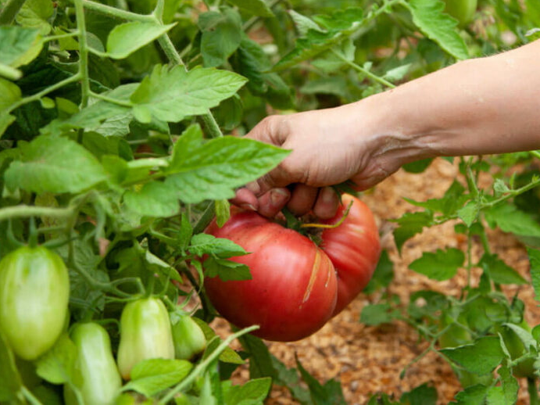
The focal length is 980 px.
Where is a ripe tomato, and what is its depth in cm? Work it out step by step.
Position in the image: (295, 272)
Edge pixels: (213, 302), (378, 241)
Size in pixels = √((378 − 213)² + (302 − 241)²) = 176 px
Physical size ≈ 12.4 cm
Depth = focal length × physical size ÷ size in pixels = 980 × 12.4 ÷ 176 = 69.0 cm
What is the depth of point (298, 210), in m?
0.735
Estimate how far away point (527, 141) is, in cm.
64.7
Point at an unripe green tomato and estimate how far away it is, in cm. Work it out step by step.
Position in the image: (30, 299)
Edge pixels: (30, 360), (31, 247)
Size in pixels = √((31 − 30)² + (360 − 247)²) = 113 px
Physical size ≈ 5.8 cm
Depth = focal length × physical size ÷ size in pixels = 980 × 5.8 ÷ 113 = 50.3 cm
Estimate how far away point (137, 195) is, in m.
0.531
